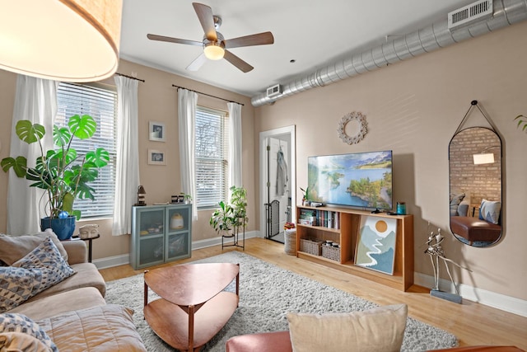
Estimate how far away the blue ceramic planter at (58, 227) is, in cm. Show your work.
Edge pixels: (40, 227), (75, 227)
Physical span ≈ 37.9 cm
Span in the image = 75 - 40 = 35 px
Focal length ≈ 250 px
Distance = focal length × physical span / span in the image = 250 × 37.9 / 35 = 270.7 cm
